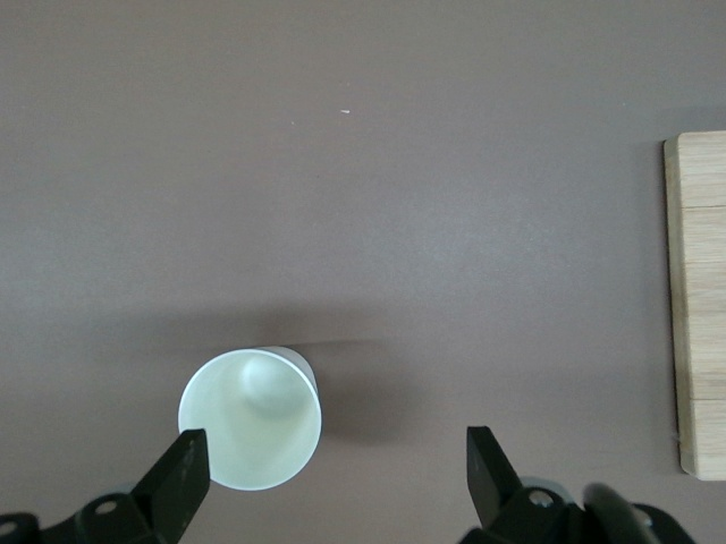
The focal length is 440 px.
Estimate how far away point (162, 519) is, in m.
0.116
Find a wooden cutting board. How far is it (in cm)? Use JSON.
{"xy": [694, 153], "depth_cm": 29.7}
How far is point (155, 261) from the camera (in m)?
0.319
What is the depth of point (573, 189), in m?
0.314
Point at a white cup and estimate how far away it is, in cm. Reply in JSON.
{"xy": [253, 397], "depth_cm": 31.2}
